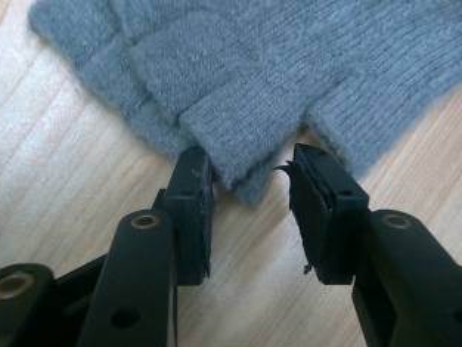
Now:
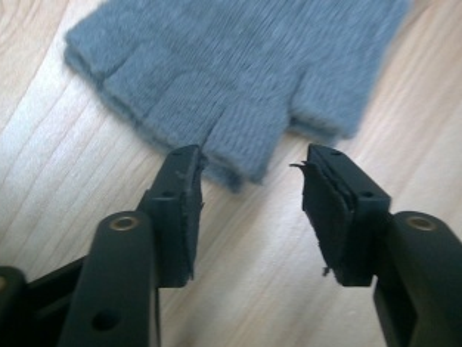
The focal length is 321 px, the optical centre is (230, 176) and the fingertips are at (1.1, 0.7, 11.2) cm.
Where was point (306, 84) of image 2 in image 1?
[337, 95]
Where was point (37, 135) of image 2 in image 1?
out of view
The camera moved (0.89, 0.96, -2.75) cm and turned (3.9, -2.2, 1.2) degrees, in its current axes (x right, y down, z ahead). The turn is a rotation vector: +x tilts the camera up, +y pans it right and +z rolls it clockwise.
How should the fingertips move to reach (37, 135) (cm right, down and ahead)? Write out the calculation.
Same point in image 1: out of view, so can't triangulate
Estimated depth ≈ 13.0 cm
Right of the camera = (x − centre x) × depth / focal length = (37 − 230) × 13.0 / 321 = -7.8 cm
Down from the camera = (y − centre y) × depth / focal length = (135 − 176) × 13.0 / 321 = -1.7 cm
Offset = (right, down, depth) − fingertips = (-7.8, -1.7, 13.0) − (1.1, 0.7, 11.2) = (-8.9, -2.4, 1.8) cm
If I closed now, would that point be between the fingertips? no
